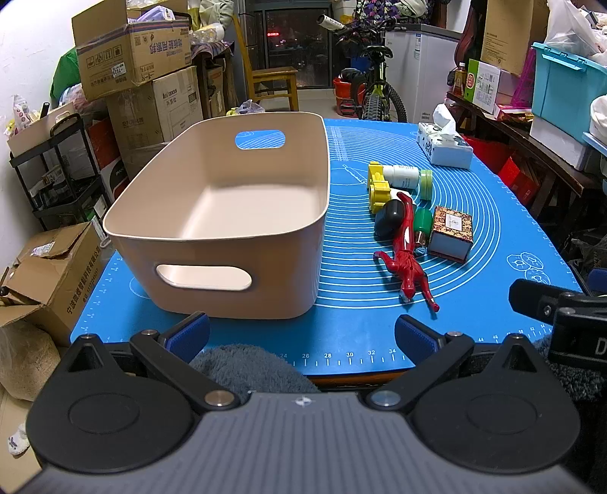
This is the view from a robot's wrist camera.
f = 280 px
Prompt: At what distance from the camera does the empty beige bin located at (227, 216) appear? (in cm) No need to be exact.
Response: The depth is 40 cm.

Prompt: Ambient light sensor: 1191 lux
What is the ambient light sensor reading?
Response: The ambient light sensor reads 1191 lux.

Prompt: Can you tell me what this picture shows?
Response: A robot gripper faces a table with a blue mat holding a large beige bin, a red figure, a small patterned box, a tissue box and a few other items, in a cluttered room with cardboard boxes and a bicycle.

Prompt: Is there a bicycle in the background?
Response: Yes, there is a bicycle at the back of the room.

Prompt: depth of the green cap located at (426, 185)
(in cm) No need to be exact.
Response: Depth: 39 cm.

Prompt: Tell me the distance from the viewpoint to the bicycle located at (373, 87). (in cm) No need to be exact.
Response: Roughly 106 cm.

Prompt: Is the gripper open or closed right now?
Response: The gripper is open, with a wide gap between its two fingers.

